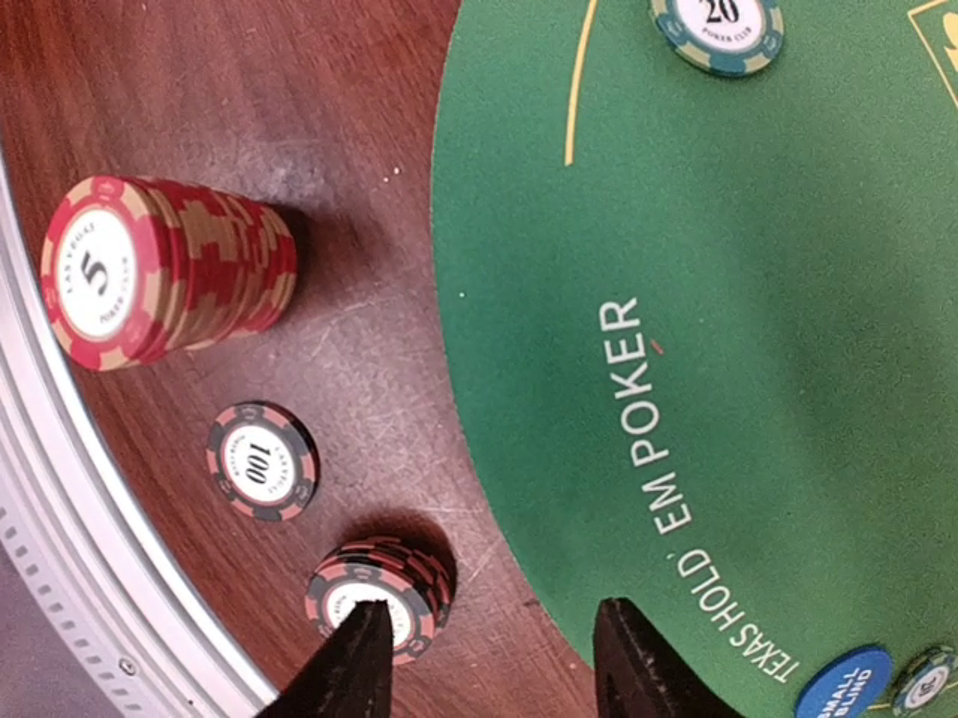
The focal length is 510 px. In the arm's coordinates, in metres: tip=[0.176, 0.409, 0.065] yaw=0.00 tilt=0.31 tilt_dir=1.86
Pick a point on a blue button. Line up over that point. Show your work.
Blue button: at (843, 691)
Where the gripper would land: (509, 522)
Offset right in the picture ≈ 0.140 m
Offset up in the picture ≈ -0.092 m
Picture right, in the arm's axes = (cos(yaw), sin(yaw)) = (cos(0.00), sin(0.00)) = (1.000, 0.000)
Picture up, in the arm's axes = (-sin(yaw), cos(yaw)) = (0.000, 1.000)
Move = offset right × picture right + offset up × picture up = 0.140 × (1.000, 0.000) + (-0.092) × (0.000, 1.000) = (0.140, -0.092) m
Goal = tip + move = (0.176, 0.409) + (0.140, -0.092) = (0.316, 0.317) m
Length of the move = √(0.140² + (-0.092)²) = 0.168 m
Lined up before the move (within 0.02 m)? 0.168 ≥ 0.02, so no
